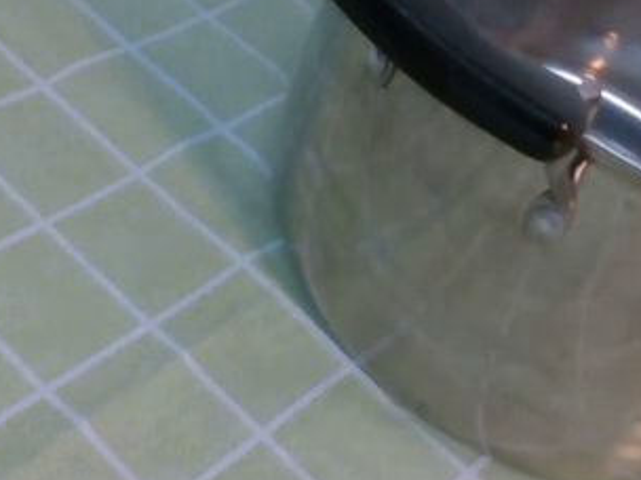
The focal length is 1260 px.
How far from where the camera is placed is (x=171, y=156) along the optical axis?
429 mm

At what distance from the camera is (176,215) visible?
41.2cm

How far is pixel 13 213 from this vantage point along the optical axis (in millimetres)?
391

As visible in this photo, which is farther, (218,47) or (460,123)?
(218,47)

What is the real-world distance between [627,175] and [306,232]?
12.6 cm

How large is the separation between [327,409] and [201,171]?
100mm

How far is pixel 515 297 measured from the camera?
33.1 centimetres

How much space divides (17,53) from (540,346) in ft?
0.704

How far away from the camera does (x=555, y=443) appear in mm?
365

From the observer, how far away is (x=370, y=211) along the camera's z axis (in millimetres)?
351

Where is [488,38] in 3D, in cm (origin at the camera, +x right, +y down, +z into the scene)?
(3.4, -4.1, 25.9)

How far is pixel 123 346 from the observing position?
1.211 ft

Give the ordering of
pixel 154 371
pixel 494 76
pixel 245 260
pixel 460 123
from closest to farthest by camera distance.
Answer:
pixel 494 76 < pixel 460 123 < pixel 154 371 < pixel 245 260

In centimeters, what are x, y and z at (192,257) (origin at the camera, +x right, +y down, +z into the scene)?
(-4.1, 0.6, 40.1)

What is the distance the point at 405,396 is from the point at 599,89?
188mm

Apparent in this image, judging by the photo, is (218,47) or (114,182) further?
(218,47)

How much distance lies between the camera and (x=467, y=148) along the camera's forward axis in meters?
0.308

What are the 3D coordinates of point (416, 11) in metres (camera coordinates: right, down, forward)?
(0.019, -0.046, 0.257)

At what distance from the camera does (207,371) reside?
372mm

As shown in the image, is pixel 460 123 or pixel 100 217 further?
pixel 100 217

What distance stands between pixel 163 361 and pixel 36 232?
0.193 ft

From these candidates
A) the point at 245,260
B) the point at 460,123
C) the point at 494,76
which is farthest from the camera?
the point at 245,260

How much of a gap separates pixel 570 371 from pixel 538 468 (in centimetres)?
4.8
